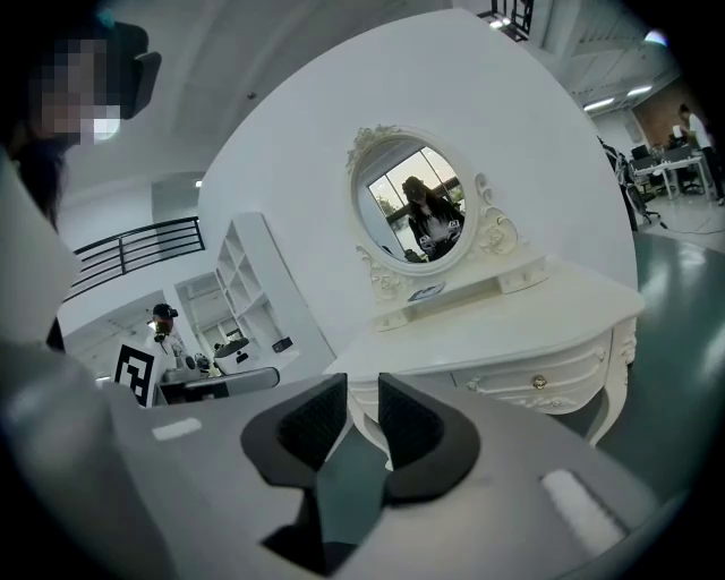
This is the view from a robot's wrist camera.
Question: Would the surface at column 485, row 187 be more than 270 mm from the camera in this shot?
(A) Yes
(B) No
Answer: (A) Yes

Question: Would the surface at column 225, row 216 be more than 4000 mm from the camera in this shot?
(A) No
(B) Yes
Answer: (A) No

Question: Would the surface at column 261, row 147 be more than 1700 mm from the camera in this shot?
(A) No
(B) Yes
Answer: (A) No

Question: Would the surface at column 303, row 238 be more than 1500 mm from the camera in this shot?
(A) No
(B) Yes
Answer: (A) No

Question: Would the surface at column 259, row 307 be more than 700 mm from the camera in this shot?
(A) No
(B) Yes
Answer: (B) Yes

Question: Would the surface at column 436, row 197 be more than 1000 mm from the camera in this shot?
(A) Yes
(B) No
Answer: (B) No

